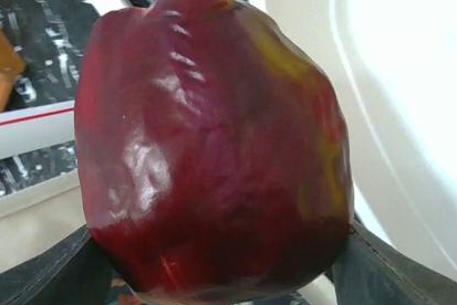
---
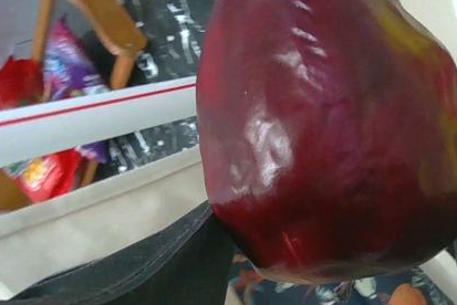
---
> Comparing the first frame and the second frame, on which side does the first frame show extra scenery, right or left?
right
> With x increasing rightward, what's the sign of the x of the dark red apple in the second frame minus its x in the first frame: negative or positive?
positive
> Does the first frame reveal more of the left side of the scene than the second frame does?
no
